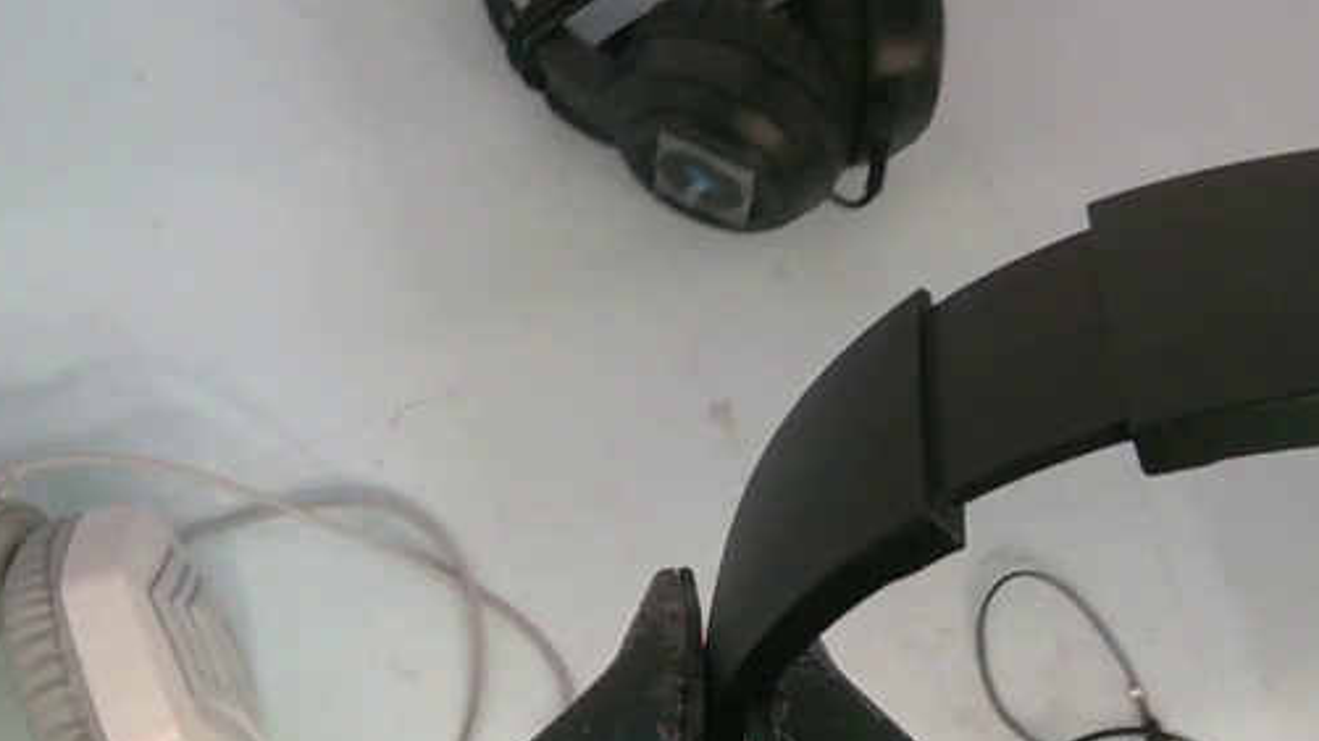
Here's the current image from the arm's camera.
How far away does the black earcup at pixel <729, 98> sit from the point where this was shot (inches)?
Looks like 16.5 inches.
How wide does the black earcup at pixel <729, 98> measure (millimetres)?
95 millimetres or so.
